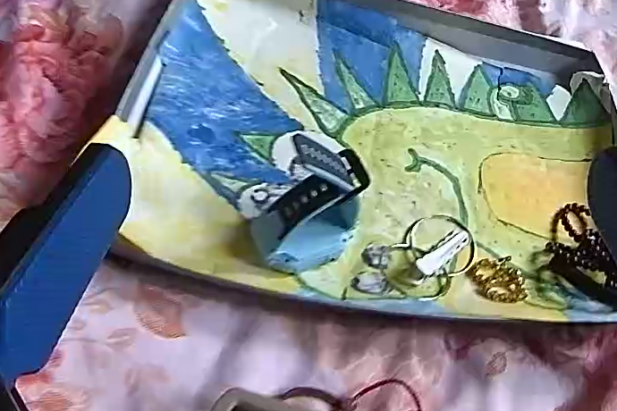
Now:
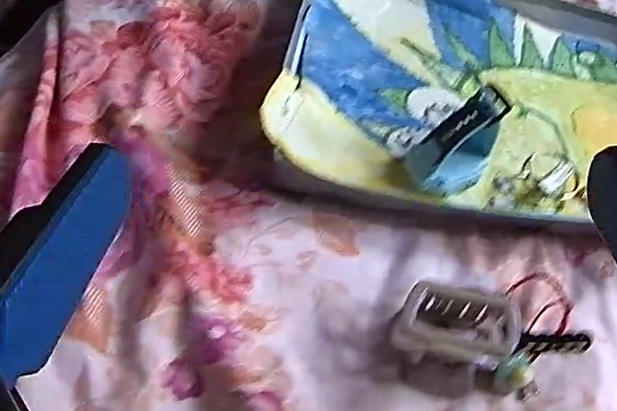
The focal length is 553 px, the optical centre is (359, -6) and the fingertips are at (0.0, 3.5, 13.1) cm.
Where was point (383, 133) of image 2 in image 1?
[236, 188]
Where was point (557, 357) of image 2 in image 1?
out of view
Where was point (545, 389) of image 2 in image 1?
out of view
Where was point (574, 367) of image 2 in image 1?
out of view
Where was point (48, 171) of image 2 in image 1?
out of view
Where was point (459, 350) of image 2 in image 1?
out of view
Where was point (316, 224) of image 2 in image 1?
[139, 298]
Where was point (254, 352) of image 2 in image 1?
out of view
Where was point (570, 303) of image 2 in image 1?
out of view
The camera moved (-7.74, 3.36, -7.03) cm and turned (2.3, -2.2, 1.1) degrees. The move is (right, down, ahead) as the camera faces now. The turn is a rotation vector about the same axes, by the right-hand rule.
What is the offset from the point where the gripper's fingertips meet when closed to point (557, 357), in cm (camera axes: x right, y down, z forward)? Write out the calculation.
Match in image 1: out of view, so can't triangulate
Depth by eye ≈ 25.5 cm
Right of the camera ≈ 11.5 cm
Down from the camera ≈ 21.2 cm
From the fingertips = (right, down, depth) - fingertips = (11.5, 21.2, 25.5) - (0.0, 3.5, 13.1) = (11.5, 17.7, 12.4) cm
Would closing now pinch that exact spot? no
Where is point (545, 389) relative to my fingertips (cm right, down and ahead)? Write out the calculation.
Match in image 1: out of view, so can't triangulate
Depth by eye ≈ 23.2 cm
Right of the camera ≈ 10.2 cm
Down from the camera ≈ 21.6 cm
From the fingertips = (right, down, depth) - fingertips = (10.2, 21.6, 23.2) - (0.0, 3.5, 13.1) = (10.2, 18.1, 10.1) cm
Would closing now pinch that exact spot? no
